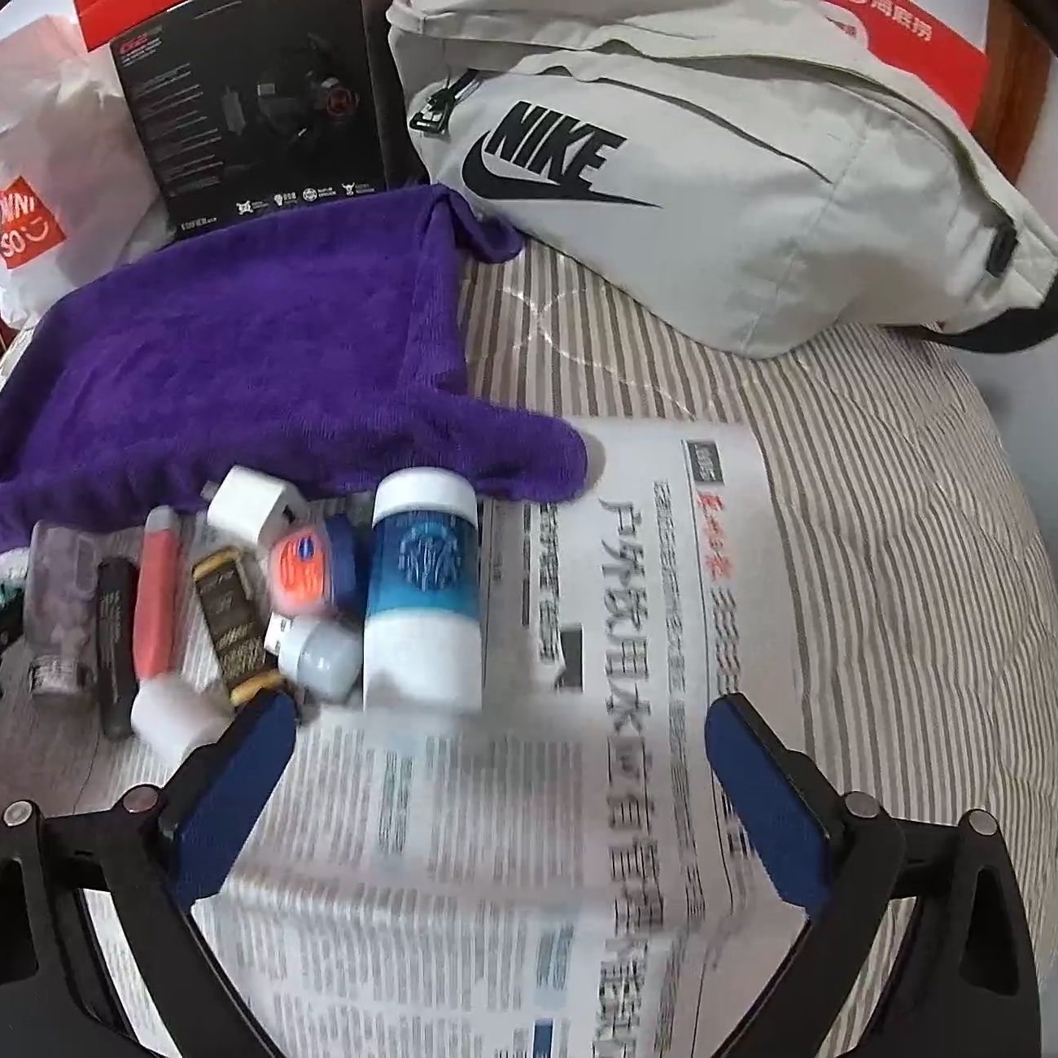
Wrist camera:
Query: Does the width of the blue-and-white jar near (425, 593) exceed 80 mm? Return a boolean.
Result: false
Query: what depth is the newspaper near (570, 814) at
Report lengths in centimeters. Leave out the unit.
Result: 14
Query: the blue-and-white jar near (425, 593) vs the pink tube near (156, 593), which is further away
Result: pink tube
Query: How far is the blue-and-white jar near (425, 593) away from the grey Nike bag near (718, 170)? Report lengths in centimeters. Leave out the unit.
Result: 21
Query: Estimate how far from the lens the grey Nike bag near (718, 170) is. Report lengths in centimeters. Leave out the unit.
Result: 15
